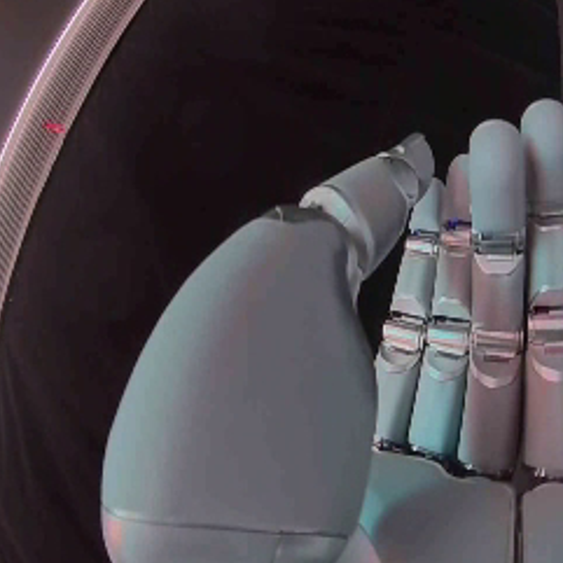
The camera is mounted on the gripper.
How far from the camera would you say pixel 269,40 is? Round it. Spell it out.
eighty-six centimetres
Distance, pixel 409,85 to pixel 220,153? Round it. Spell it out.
fifty-one centimetres
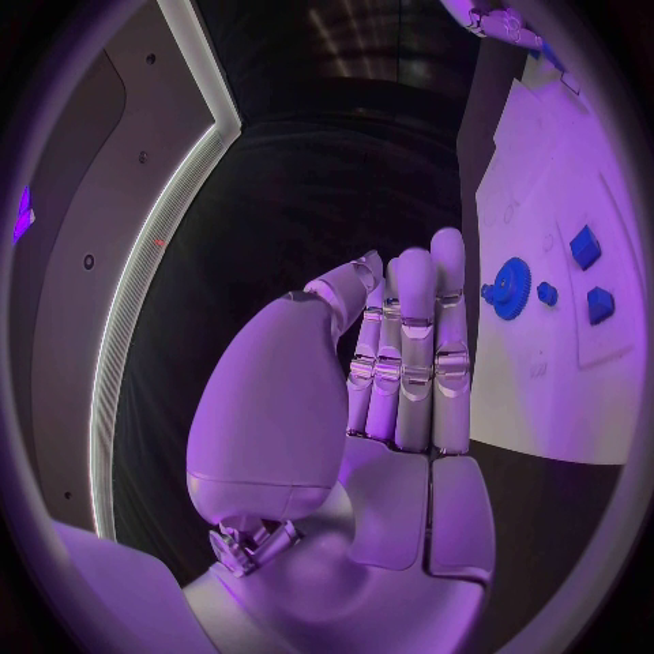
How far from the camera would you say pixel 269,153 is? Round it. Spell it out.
one hundred one centimetres
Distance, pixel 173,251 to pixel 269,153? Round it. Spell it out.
eighty-nine centimetres
